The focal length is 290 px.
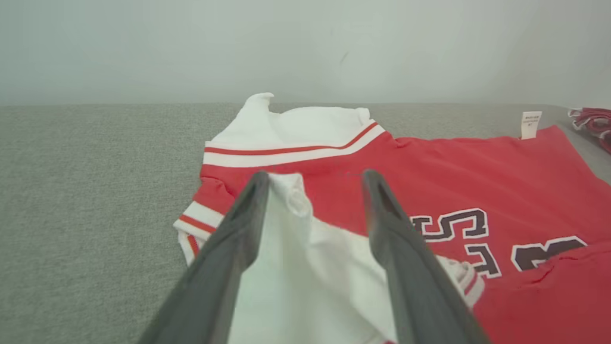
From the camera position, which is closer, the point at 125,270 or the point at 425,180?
the point at 125,270

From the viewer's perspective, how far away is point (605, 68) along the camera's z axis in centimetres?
71.0

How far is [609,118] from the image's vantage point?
0.375 metres

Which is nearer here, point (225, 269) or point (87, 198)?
point (225, 269)

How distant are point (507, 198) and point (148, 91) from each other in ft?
1.500

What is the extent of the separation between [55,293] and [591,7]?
931mm

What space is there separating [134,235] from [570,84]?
98.9 centimetres

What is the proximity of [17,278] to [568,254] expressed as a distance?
0.354 metres

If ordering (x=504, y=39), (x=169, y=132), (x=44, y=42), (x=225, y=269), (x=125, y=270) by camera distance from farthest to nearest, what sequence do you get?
(x=504, y=39) → (x=44, y=42) → (x=169, y=132) → (x=125, y=270) → (x=225, y=269)

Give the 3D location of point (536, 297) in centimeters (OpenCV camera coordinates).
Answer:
(15.0, 8.2, 17.8)

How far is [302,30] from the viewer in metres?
0.424

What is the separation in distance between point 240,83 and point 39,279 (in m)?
0.362

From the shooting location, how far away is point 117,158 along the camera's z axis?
0.701 feet

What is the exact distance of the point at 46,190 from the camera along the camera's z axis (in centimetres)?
18.2

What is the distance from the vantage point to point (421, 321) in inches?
2.41

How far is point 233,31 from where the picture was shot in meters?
0.396

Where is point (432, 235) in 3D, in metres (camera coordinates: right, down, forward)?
(0.092, 0.046, 0.206)

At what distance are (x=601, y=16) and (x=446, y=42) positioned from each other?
41.7cm

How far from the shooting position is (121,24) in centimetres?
35.1

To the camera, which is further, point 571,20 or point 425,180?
point 571,20

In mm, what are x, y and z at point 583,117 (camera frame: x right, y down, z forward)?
(412, -81, 403)

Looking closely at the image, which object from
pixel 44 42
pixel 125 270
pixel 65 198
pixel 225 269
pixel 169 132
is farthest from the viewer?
pixel 44 42

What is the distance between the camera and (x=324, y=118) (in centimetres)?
27.8
